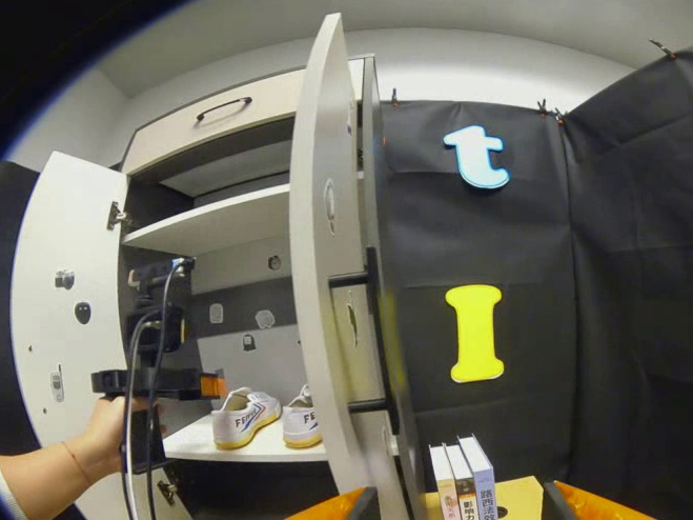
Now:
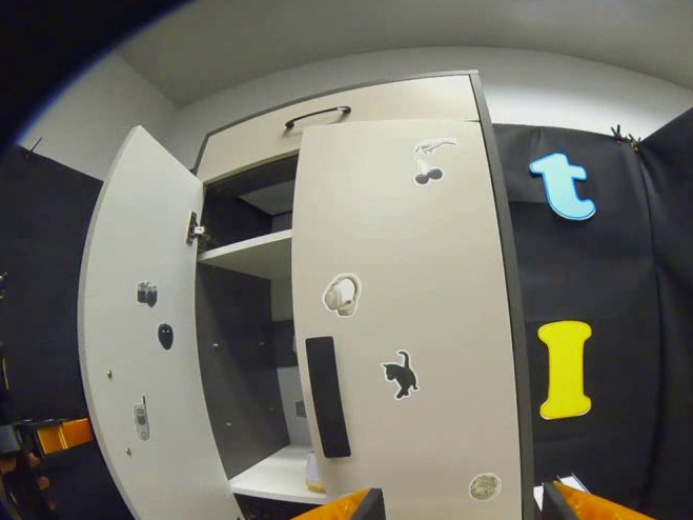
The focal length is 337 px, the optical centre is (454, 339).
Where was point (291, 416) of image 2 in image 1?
[206, 380]
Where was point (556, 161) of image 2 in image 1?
[472, 133]
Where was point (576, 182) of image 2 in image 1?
[491, 153]
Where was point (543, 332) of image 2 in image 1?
[450, 295]
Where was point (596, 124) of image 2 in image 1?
[523, 98]
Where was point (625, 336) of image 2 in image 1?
[539, 300]
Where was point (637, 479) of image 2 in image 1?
[561, 446]
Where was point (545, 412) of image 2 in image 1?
[455, 375]
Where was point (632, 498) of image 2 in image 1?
[560, 466]
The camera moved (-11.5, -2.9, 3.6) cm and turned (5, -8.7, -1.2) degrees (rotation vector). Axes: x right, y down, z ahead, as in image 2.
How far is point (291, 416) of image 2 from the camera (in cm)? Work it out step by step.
In image 1: (206, 380)
Lens distortion: too large to triangulate
Depth by eye ~ 72.0 cm
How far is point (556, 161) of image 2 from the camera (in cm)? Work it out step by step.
In image 1: (472, 133)
Lens distortion: too large to triangulate
Depth by eye ~ 94.6 cm
